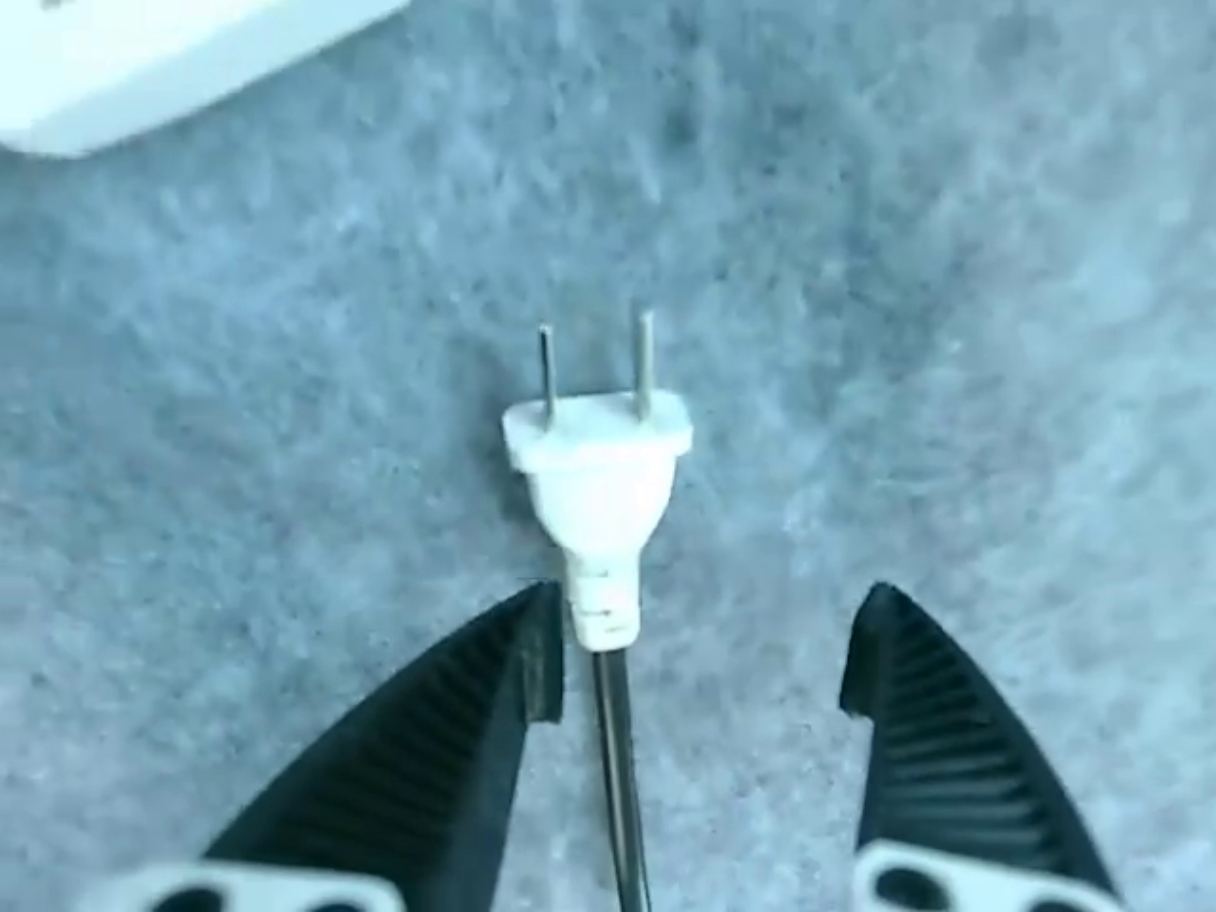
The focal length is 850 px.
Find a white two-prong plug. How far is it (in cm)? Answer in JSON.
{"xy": [597, 455], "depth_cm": 10.9}
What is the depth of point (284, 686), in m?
0.132
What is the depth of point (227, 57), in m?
0.095
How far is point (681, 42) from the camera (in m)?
0.103
